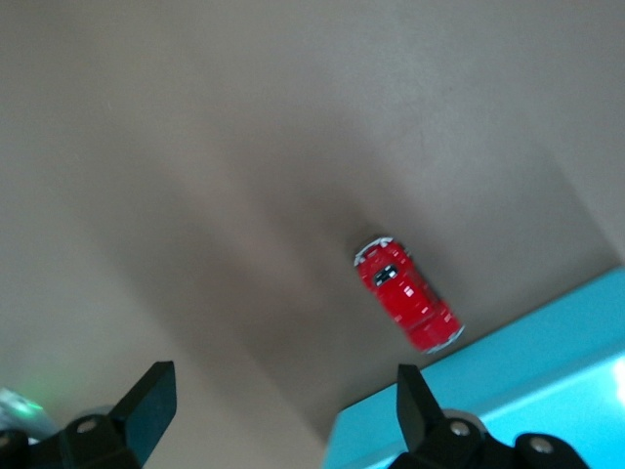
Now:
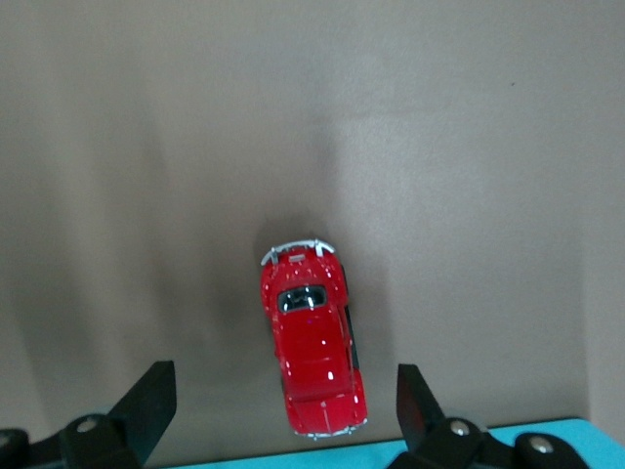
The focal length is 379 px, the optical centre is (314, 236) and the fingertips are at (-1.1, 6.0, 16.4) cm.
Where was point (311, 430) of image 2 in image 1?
[427, 348]
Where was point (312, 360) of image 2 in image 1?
[407, 306]
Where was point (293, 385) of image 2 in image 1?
[403, 324]
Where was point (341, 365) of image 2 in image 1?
[425, 302]
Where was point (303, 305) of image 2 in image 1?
[387, 278]
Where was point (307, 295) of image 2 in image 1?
[387, 272]
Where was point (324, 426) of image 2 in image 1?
[434, 342]
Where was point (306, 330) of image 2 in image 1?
[396, 291]
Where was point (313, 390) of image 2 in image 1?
[416, 322]
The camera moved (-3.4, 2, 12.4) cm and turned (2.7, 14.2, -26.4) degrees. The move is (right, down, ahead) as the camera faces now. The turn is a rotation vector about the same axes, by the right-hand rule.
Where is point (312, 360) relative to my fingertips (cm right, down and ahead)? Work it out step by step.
Match in image 1: (407, 306)
Lens distortion: small
Without the rotation = (407, 306) rotated by (-2.7, -14.2, 26.4) degrees = (271, 335)
Parallax in x = 271 - 312 = -41 px
Pixels from centre = 271 - 314 = -43 px
Depth = (focal length * move right - pixels from centre * move ahead) / parallax = (379 * (-3.4) - (-43) * 12.4) / (-41) = (-1288.6 - (-533.2)) / (-41) = -755.4 / (-41) = 18.4 cm
Right of the camera = (x - centre x) * depth / focal length = (312 - 314) * 18.4 / 379 = -0.1 cm
Down from the camera = (y - centre y) * depth / focal length = (360 - 236) * 18.4 / 379 = 6.0 cm
From the fingertips = (right, down, depth) - fingertips = (-0.1, 6.0, 18.4) - (-1.1, 6.0, 16.4) = (1.0, 0.0, 2.0) cm
Would closing now pinch that exact spot? no
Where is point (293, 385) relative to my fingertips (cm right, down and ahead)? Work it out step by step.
Match in image 1: (403, 324)
Lens distortion: small
Without the rotation = (403, 324) rotated by (-2.7, -14.2, 26.4) degrees = (259, 350)
Parallax in y = 350 - 385 = -35 px
Pixels from centre = 350 - 236 = 114 px
Depth = (focal length * move down - pixels from centre * move ahead) / parallax = (379 * 2 - 114 * 12.4) / (-35) = (758 - 1413.6) / (-35) = -655.6 / (-35) = 18.7 cm
Right of the camera = (x - centre x) * depth / focal length = (293 - 314) * 18.7 / 379 = -1.0 cm
Down from the camera = (y - centre y) * depth / focal length = (385 - 236) * 18.7 / 379 = 7.4 cm
From the fingertips = (right, down, depth) - fingertips = (-1.0, 7.4, 18.7) - (-1.1, 6.0, 16.4) = (0.1, 1.4, 2.3) cm
Would closing now pinch that exact spot? no
